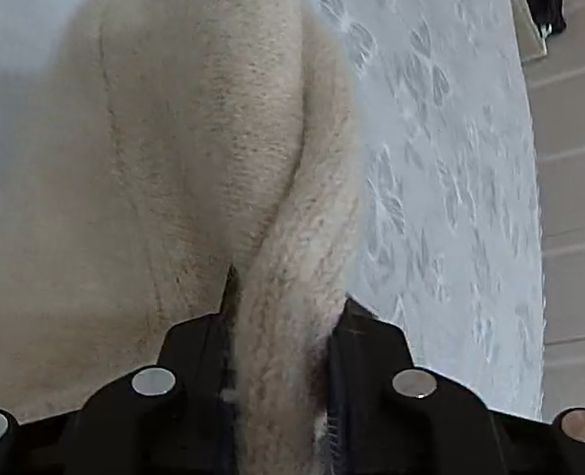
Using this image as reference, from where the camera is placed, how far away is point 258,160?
0.354 ft

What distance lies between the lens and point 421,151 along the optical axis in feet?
2.350

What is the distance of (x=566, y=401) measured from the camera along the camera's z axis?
1.557m

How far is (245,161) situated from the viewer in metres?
0.108

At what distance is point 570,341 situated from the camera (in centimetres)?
164.0

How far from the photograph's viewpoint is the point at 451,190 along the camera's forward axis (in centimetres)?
78.5

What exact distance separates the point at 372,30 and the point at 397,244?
0.891ft

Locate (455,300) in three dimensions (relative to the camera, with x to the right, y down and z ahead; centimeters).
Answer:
(22.0, 9.1, 72.9)

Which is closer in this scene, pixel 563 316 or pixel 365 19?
pixel 365 19

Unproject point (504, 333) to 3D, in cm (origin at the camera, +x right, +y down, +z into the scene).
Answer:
(35.8, 17.5, 88.9)

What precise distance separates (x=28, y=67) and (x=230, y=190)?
0.236m

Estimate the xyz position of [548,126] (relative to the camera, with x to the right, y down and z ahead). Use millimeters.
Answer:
(1051, -417, 2054)

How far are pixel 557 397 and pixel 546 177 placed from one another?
2.806 ft

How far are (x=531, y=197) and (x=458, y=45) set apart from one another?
0.454m

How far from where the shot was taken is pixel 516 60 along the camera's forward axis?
1.434m

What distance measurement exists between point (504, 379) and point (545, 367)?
0.950m

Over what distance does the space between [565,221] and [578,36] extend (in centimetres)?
93.3

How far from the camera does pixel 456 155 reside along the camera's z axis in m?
0.833

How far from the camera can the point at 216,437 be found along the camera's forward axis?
0.076m
